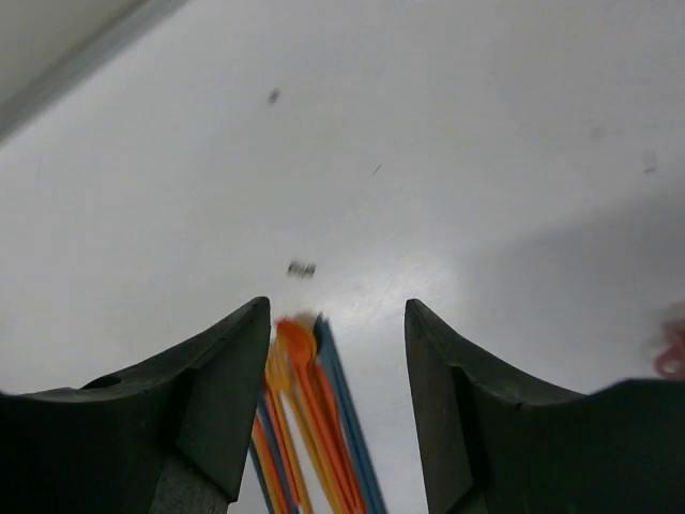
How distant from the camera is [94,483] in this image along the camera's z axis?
0.055 meters

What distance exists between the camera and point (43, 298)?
52.8 centimetres

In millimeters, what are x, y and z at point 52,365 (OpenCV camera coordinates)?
(-376, 140, 522)

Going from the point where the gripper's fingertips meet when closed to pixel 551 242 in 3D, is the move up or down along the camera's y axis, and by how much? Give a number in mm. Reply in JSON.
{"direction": "up", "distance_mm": 28}

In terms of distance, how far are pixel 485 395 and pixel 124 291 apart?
0.496 m

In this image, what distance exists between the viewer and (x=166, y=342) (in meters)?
0.450

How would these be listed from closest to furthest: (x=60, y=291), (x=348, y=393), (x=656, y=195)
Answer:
(x=656, y=195), (x=348, y=393), (x=60, y=291)

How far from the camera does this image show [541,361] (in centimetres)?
31.2

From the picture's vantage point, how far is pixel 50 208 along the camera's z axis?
523 mm

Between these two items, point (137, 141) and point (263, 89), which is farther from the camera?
point (137, 141)

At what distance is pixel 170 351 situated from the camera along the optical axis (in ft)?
0.304

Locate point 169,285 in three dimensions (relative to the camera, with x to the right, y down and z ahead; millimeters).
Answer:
(-196, 34, 449)

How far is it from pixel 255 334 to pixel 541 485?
0.307 ft

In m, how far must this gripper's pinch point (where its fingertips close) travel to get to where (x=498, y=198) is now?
0.220

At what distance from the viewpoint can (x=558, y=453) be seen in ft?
0.147

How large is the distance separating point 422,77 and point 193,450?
336 millimetres

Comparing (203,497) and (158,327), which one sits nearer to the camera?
(203,497)

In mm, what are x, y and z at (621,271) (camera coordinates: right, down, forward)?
(189, 12, 293)

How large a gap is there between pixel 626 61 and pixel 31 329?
0.696m

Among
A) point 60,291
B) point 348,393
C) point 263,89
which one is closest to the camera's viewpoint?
point 348,393

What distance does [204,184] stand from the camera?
0.431 m

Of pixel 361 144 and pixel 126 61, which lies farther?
pixel 126 61

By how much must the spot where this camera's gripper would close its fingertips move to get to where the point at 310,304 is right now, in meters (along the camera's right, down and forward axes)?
(-0.032, 0.027, 0.236)

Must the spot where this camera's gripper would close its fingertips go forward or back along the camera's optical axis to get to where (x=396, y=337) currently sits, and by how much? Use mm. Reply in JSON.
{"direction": "forward", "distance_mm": 206}

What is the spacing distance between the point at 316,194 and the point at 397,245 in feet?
0.295

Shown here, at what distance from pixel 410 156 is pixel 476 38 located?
10.5cm

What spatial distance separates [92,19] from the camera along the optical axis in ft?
1.558
